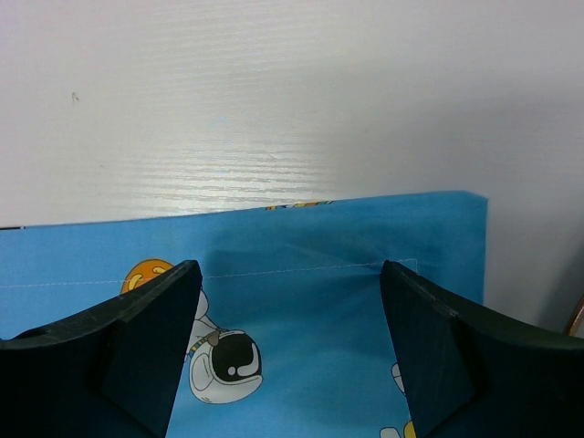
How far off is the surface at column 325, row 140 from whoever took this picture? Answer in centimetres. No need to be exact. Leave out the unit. 15
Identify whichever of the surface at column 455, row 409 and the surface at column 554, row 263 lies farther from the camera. surface at column 554, row 263
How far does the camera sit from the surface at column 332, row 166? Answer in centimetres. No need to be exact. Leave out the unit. 15
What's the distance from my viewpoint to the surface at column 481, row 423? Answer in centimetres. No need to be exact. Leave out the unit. 7
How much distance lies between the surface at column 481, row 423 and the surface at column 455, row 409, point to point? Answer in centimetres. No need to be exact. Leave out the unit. 1
